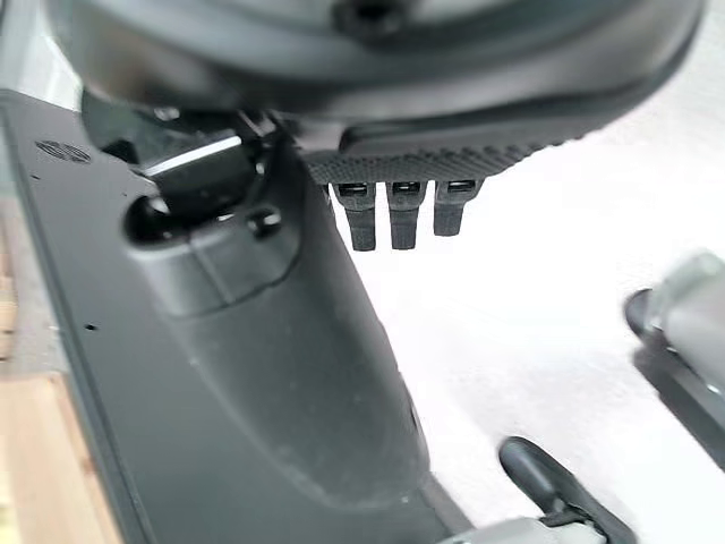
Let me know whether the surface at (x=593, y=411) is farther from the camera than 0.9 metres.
no
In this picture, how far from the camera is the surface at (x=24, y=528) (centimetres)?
28.3
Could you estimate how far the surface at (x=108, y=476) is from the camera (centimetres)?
34.9
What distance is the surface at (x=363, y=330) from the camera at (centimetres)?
6.8
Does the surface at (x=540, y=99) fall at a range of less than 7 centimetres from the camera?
yes
